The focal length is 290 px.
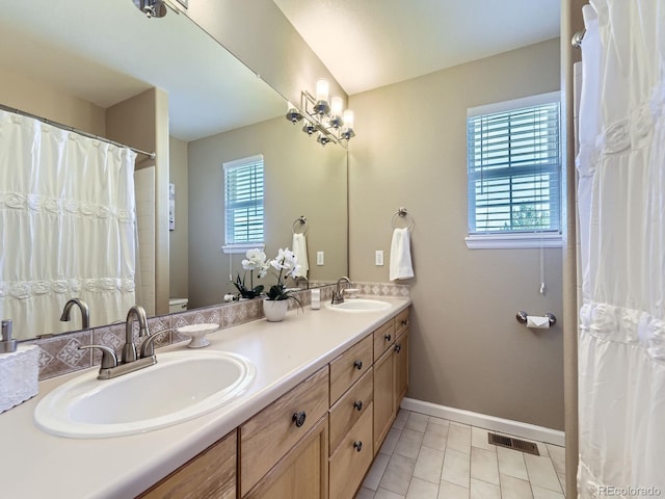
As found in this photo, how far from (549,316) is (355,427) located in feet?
4.66

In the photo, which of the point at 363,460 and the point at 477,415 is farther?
the point at 477,415

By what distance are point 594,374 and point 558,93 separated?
1.82 m

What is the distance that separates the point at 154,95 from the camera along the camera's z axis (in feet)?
3.67

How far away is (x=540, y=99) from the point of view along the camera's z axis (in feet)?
6.17

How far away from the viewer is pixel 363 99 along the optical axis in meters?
2.47

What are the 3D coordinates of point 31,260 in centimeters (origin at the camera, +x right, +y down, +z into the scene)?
(-83, 3, 79)

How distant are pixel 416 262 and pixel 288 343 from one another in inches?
55.2

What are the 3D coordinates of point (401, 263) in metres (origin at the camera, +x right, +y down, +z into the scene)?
(0.52, 0.11, 2.16)

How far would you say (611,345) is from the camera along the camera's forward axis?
784 mm

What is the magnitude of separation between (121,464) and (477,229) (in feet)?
7.02

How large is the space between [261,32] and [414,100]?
1227 mm

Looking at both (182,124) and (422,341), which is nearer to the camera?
(182,124)

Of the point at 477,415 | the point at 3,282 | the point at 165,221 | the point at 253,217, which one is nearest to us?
the point at 3,282

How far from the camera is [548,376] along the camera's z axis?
1.83m

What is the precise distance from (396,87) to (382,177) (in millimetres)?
720

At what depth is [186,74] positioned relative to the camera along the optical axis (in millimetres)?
1237

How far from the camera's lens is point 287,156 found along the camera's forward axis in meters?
1.90

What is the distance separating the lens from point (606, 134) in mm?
784

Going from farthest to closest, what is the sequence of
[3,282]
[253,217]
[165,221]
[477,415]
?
[477,415] → [253,217] → [165,221] → [3,282]

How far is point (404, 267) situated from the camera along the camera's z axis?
84.6 inches

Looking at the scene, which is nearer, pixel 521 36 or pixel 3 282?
pixel 3 282

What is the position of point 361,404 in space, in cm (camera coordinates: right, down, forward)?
(13, 72, 133)
